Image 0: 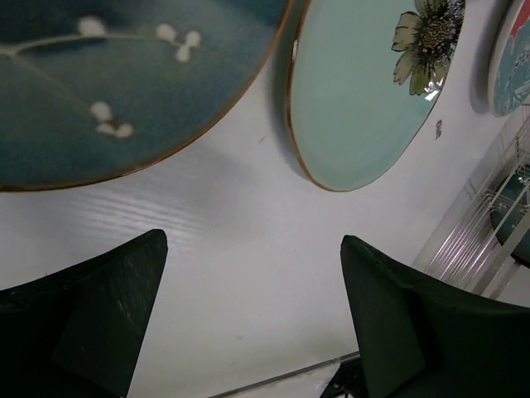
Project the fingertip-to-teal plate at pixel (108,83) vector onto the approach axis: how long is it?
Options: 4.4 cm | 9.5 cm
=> 4.4 cm
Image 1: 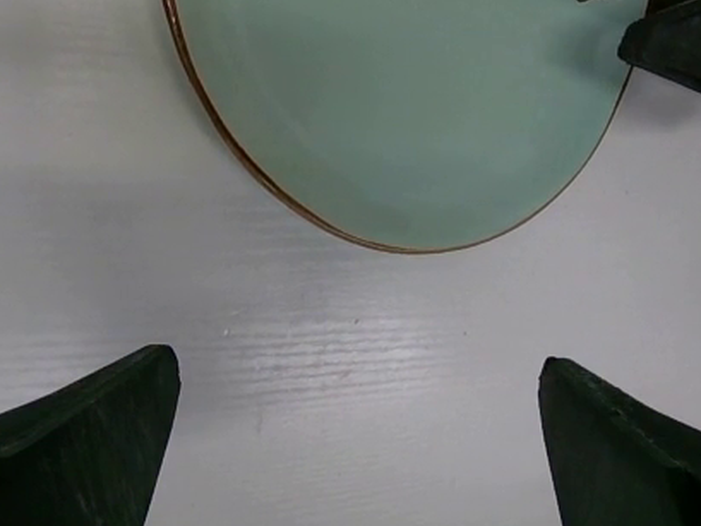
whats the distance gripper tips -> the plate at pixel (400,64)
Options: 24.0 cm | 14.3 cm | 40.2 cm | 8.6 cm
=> 14.3 cm
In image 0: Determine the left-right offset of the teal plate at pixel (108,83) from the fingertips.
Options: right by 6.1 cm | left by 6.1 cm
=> left by 6.1 cm
